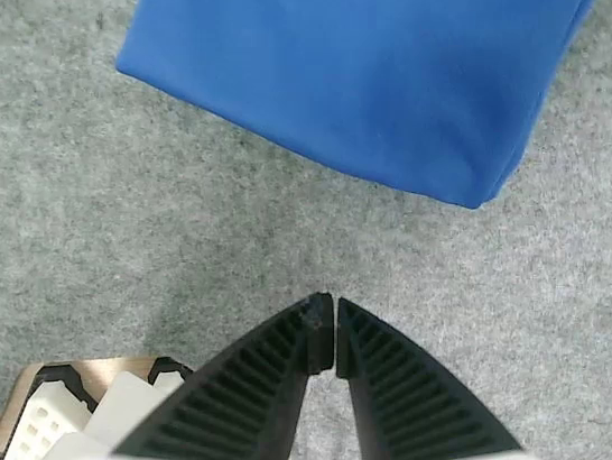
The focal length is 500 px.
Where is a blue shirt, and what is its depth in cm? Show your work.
Location: (359, 64)
Opposite edges: (148, 83), (549, 83)
Apparent size = 549 - 148 = 401 px
Physical size ≈ 13.9 cm
Depth = focal length × physical size / apparent size = 500 × 13.9 / 401 = 17.3 cm
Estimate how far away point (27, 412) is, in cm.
23.6
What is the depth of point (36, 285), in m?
0.235
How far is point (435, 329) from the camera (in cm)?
26.7
